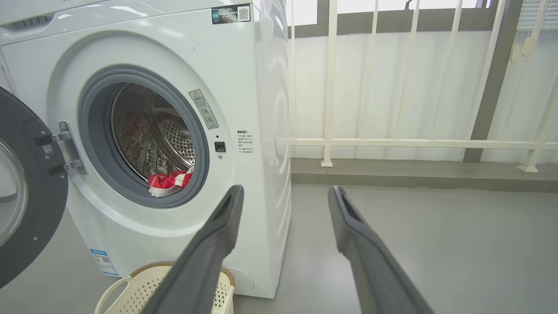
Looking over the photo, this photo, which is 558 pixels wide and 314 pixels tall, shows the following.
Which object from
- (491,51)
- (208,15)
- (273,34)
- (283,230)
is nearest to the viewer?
(208,15)

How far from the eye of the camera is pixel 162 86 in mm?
428

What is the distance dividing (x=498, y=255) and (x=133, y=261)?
1.172 m

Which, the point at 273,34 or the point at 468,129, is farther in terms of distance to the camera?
the point at 468,129

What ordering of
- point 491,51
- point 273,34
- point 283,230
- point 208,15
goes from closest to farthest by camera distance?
1. point 208,15
2. point 273,34
3. point 283,230
4. point 491,51

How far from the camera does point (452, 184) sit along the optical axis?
106.4 centimetres

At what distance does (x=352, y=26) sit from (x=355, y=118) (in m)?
0.480

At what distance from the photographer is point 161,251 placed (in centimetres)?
58.1

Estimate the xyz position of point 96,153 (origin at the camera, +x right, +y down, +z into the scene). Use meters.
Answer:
(-0.459, -0.007, 0.528)

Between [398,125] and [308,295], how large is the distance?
99.9 centimetres

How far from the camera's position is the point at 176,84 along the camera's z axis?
0.424 meters

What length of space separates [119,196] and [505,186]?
161.6 cm

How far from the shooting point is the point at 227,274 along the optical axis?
0.533 m

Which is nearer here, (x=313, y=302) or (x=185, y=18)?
(x=185, y=18)

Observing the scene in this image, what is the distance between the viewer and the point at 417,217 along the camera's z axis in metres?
0.893

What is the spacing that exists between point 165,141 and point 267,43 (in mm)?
614

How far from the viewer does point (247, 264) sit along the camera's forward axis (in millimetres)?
541

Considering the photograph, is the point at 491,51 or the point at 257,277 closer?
the point at 257,277

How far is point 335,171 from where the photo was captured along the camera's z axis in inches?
47.51

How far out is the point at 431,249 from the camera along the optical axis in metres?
0.726

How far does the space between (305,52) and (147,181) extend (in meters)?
0.977

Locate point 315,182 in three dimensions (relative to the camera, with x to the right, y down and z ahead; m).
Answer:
(0.220, 0.154, 1.220)

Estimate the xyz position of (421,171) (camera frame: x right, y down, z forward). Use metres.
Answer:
(0.777, 0.083, 1.126)
